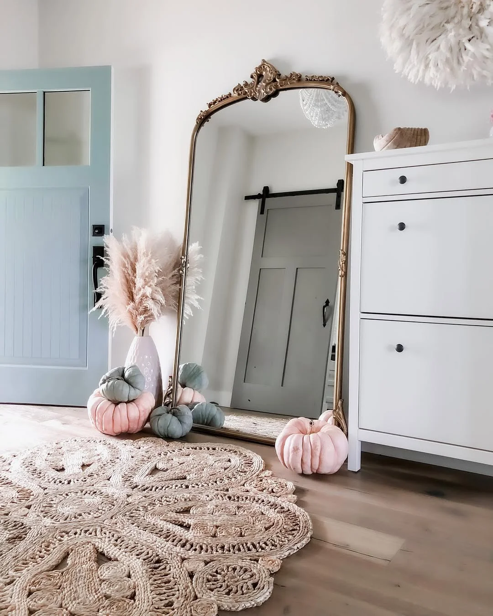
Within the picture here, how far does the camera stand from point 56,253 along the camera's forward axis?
2.84 metres

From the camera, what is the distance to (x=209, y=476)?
169 cm

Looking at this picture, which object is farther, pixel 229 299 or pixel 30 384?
pixel 30 384

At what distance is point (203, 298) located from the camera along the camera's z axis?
2.45 m

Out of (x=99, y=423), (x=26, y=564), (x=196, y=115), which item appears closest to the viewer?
(x=26, y=564)

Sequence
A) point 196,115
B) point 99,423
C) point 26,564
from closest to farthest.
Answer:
point 26,564 → point 99,423 → point 196,115

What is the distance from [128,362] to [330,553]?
1495 mm

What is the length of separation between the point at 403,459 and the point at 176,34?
2.36 metres

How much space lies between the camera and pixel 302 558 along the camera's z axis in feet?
3.92

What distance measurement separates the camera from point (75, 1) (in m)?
3.03

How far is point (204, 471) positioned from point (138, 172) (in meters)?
1.76

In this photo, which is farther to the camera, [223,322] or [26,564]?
[223,322]

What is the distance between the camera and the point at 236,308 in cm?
228

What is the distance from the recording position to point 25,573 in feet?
3.55

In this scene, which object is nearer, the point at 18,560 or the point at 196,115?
the point at 18,560

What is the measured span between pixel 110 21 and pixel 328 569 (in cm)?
298

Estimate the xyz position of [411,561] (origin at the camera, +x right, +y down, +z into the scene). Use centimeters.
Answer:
(38, 59, 118)

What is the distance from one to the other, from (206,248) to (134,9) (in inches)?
58.2

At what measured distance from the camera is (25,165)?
2.89 m

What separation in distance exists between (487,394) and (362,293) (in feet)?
1.64

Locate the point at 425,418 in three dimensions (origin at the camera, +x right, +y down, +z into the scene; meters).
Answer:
(0.57, 0.35, 1.64)

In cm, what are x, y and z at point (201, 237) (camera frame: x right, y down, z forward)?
(-22, -34, 250)

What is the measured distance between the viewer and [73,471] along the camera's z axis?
1.73 meters
